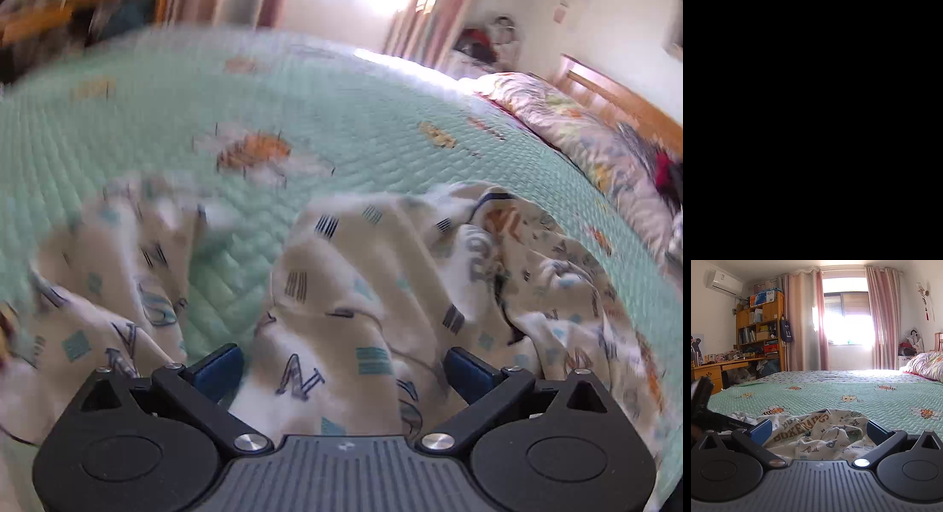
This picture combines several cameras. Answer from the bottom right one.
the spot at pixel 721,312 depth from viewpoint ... 192 centimetres
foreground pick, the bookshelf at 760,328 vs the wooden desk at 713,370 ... the wooden desk
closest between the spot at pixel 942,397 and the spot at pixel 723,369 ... the spot at pixel 942,397
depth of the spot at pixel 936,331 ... 147 centimetres
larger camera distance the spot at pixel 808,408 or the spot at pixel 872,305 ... the spot at pixel 872,305
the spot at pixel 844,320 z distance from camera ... 303 centimetres
